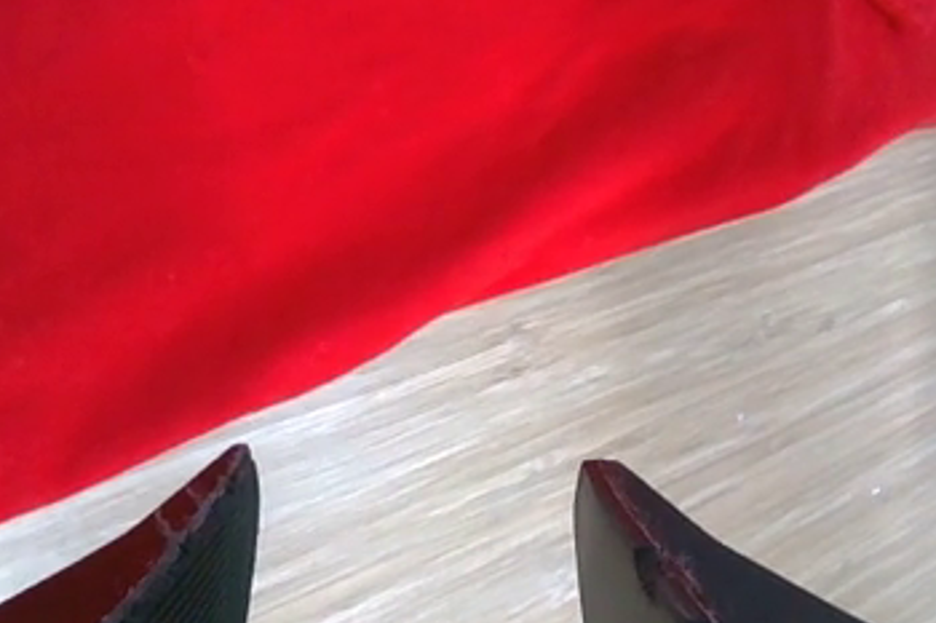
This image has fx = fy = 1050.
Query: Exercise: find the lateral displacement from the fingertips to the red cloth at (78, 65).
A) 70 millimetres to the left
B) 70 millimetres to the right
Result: A)
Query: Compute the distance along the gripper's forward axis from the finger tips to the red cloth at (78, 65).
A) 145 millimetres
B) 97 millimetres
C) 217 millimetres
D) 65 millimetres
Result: B)
